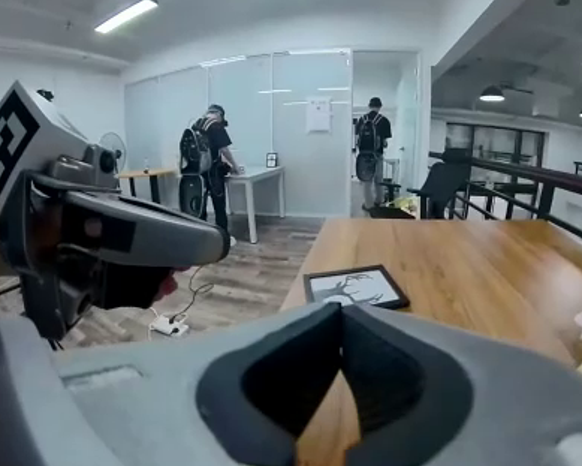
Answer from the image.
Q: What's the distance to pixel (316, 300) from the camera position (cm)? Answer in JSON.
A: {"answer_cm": 47.3}
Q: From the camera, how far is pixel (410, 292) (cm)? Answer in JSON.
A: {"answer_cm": 45.7}
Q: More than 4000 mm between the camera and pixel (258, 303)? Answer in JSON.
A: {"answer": false}
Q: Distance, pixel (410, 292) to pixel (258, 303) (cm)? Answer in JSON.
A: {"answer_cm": 138.7}
